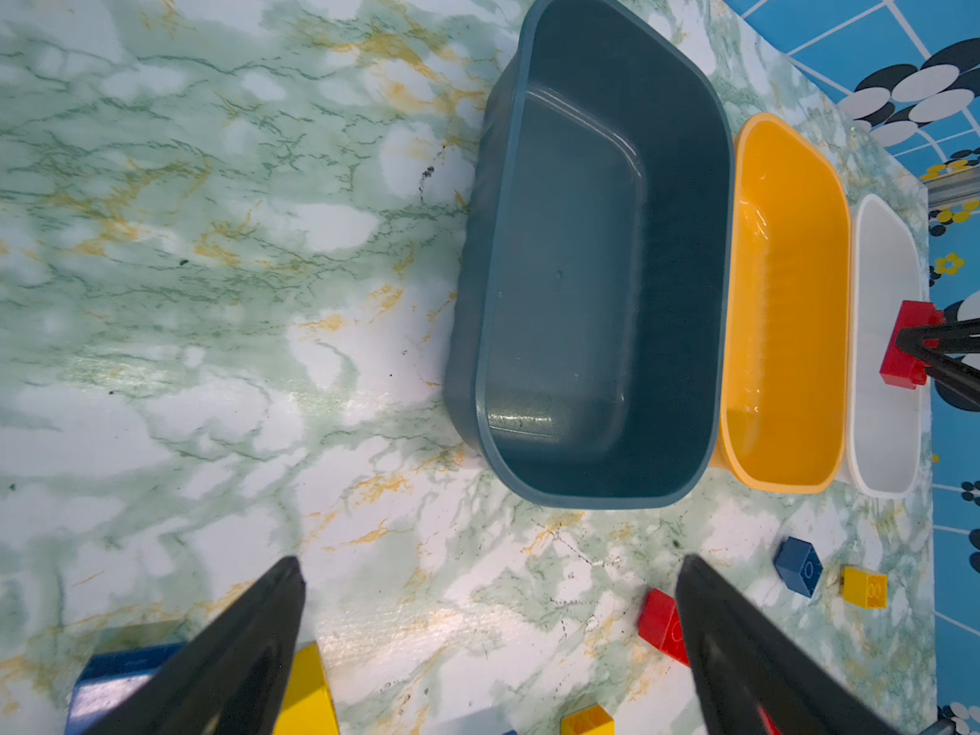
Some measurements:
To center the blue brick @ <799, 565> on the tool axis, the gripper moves 28.0 centimeters right and 24.3 centimeters down.
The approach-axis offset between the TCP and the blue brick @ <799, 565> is 17.9 centimeters.
